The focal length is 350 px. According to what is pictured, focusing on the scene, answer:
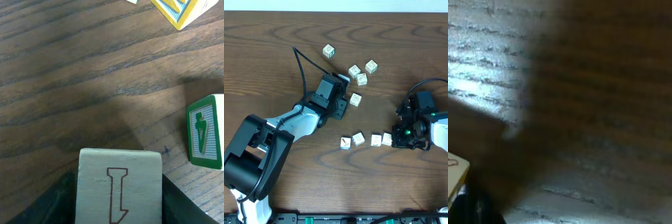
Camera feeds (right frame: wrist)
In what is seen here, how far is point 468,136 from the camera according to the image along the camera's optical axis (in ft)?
0.284

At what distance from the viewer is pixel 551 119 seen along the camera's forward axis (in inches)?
3.24

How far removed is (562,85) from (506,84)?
13 mm

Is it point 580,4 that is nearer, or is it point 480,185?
point 580,4

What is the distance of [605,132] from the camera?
0.082 m

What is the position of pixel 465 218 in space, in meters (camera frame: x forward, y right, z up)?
(0.077, -0.021, -0.024)

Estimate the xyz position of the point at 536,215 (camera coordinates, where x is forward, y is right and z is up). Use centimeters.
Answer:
(9.4, -0.6, -2.7)

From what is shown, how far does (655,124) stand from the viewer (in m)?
0.080

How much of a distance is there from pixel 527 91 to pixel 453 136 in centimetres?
2.3

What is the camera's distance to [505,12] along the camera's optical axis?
7.3 cm

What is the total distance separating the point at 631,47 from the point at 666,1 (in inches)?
0.40

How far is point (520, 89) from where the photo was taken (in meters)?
0.080

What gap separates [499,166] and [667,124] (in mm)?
40

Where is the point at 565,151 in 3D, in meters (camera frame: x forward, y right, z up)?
(0.085, 0.001, -0.009)

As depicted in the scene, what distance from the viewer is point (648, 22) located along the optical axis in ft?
0.236

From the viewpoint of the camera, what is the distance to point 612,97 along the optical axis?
7.9cm

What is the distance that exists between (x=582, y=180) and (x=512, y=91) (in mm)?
27

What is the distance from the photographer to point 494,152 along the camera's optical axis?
8.7cm
